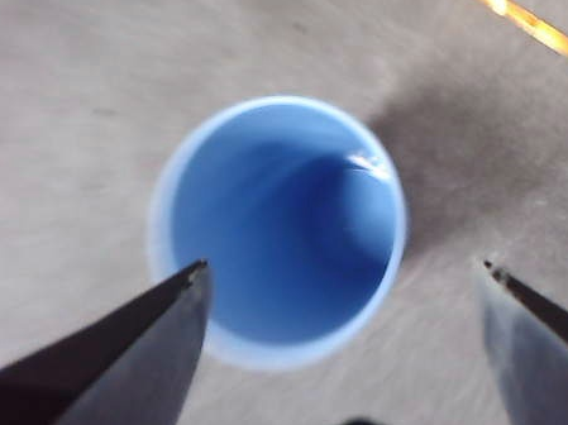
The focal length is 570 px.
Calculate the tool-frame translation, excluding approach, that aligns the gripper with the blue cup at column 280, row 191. The gripper should go 3 cm left and 3 cm down.
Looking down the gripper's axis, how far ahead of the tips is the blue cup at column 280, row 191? About 13 cm along the axis.
